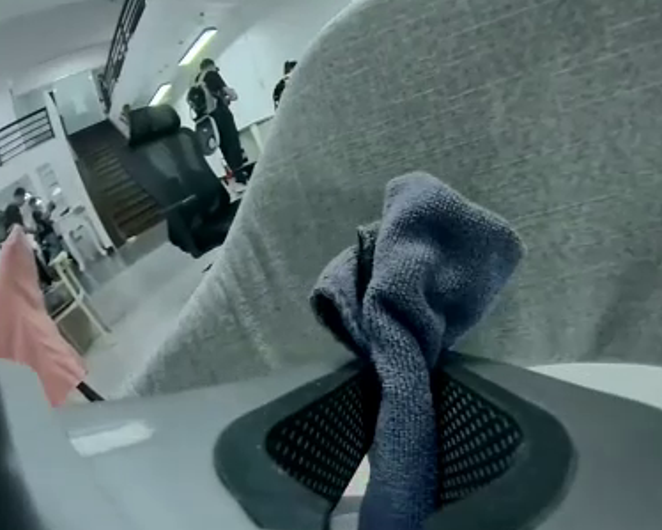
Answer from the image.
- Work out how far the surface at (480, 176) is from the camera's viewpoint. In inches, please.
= 4.6
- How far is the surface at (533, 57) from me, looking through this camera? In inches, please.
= 3.0
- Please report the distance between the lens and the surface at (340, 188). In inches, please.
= 5.7
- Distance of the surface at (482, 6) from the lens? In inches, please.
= 3.1
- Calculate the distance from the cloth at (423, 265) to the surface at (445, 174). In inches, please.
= 2.8
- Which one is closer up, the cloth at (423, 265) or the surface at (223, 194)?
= cloth at (423, 265)
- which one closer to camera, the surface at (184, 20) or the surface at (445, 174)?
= surface at (445, 174)
